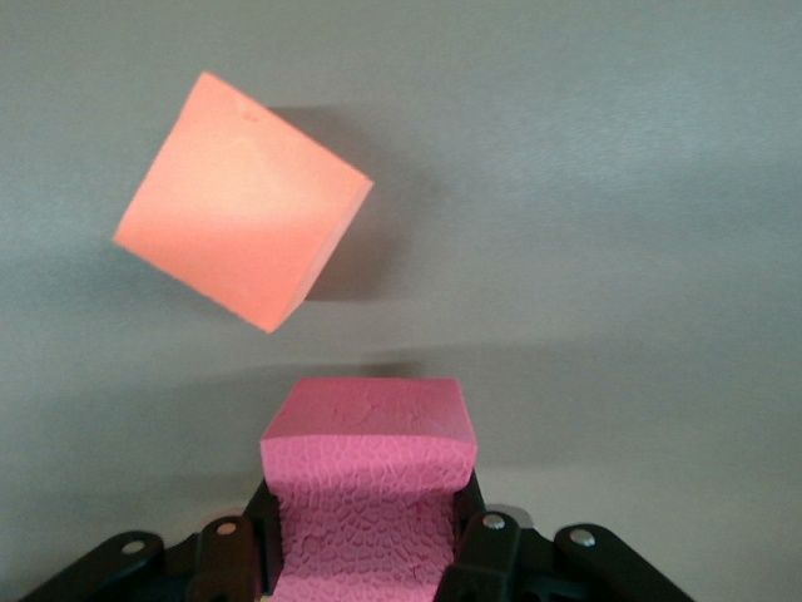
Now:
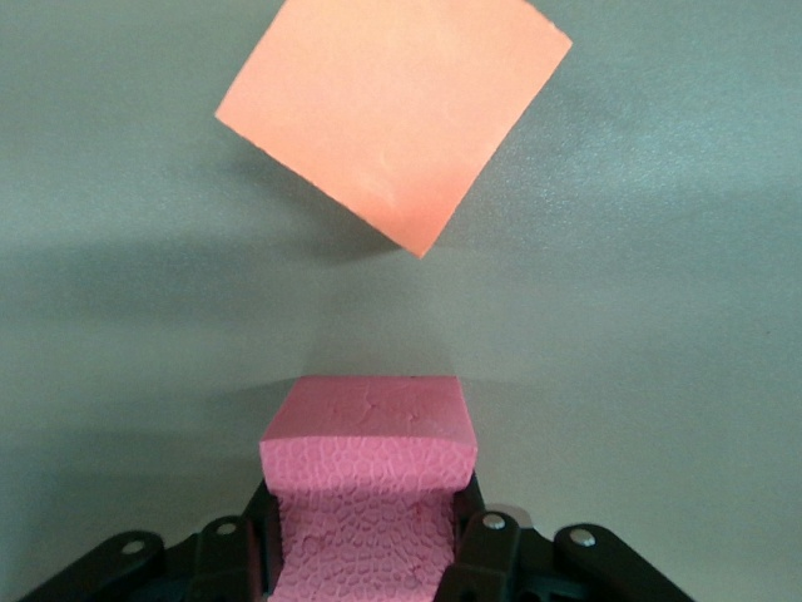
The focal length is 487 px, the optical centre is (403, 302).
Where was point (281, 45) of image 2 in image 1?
[156, 189]
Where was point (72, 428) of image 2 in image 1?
[39, 456]
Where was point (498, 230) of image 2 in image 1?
[369, 286]
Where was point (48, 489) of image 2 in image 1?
[22, 506]
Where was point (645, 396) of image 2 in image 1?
[501, 413]
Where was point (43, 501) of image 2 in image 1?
[19, 515]
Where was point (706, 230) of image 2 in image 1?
[538, 279]
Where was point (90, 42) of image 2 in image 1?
[34, 152]
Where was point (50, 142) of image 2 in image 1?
[7, 231]
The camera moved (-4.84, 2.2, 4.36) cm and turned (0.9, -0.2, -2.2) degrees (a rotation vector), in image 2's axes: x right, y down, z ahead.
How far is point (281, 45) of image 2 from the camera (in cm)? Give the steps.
In image 1: (156, 189)
Lens distortion: small
Without the rotation = (156, 189) rotated by (-0.9, 0.2, 2.2) degrees = (163, 188)
Parallax in y = 188 - 45 = 143 px
Pixels from centre = 188 - 302 = -114 px
Depth = (focal length · move down - pixels from centre · move ahead) / parallax = (487 · 2.2 - (-114) · 4.36) / 143 = (1071.4 - (-497.04)) / 143 = 1568.44 / 143 = 11.0 cm
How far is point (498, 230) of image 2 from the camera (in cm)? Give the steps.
In image 1: (369, 286)
Lens distortion: small
Without the rotation = (369, 286) rotated by (-0.9, 0.2, 2.2) degrees = (371, 292)
Parallax in x = 371 - 498 = -127 px
Pixels from centre = 371 - 403 = -32 px
Depth = (focal length · move right - pixels from centre · move ahead) / parallax = (487 · (-4.84) - (-32) · 4.36) / (-127) = (-2357.08 - (-139.52)) / (-127) = -2217.56 / (-127) = 17.5 cm
